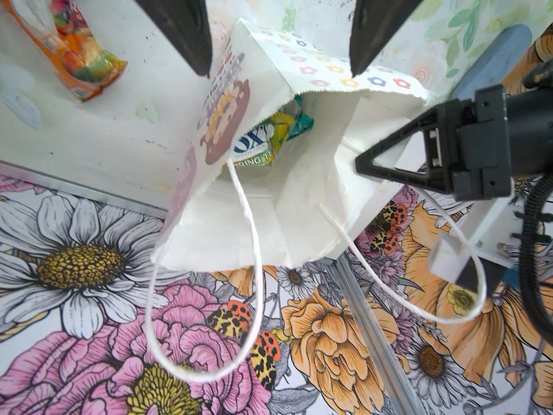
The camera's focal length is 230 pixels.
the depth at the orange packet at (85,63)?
0.261 metres
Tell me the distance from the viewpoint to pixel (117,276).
0.391 metres
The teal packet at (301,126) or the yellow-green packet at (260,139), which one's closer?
The yellow-green packet
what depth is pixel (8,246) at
0.340 metres
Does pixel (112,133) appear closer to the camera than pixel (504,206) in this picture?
No
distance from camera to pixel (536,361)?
0.387 metres
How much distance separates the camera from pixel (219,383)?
0.367 metres
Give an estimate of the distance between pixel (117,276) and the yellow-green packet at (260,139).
0.320 metres
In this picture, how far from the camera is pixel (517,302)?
0.419 metres
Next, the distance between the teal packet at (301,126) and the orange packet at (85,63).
0.273 metres
